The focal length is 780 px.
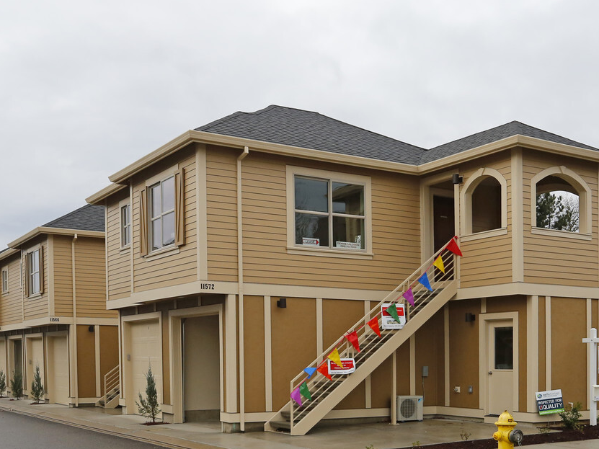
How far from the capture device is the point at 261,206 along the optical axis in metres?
16.5

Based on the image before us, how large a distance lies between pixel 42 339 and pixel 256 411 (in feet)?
47.5

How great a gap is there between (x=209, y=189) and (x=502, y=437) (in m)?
7.74

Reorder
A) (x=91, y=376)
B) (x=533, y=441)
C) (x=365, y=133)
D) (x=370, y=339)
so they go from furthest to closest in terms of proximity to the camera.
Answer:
(x=91, y=376)
(x=365, y=133)
(x=370, y=339)
(x=533, y=441)

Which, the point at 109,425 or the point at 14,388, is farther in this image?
the point at 14,388

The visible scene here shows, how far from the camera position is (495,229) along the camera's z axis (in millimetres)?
18305

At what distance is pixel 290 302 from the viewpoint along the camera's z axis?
1666 centimetres

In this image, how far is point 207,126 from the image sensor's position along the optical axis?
17277mm

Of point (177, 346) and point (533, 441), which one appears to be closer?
point (533, 441)

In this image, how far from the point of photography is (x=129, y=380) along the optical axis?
2063cm

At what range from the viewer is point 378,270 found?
18.1 m

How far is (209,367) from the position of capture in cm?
1855

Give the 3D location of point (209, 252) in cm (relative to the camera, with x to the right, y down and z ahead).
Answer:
(-181, 57, 1566)

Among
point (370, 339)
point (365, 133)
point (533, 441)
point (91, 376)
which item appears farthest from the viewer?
point (91, 376)

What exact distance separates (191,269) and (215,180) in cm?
188

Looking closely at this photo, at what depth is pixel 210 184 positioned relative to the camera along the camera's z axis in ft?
51.9

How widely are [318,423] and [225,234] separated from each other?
4426 mm

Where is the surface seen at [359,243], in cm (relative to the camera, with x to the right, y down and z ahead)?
(137, 45, 1799)

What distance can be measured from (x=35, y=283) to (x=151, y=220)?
37.0 feet

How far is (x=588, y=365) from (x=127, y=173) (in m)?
11.3

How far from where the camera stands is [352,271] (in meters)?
17.7

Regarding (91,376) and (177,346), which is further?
(91,376)

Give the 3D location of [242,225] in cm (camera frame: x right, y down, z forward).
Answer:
(-118, 2, 1618)
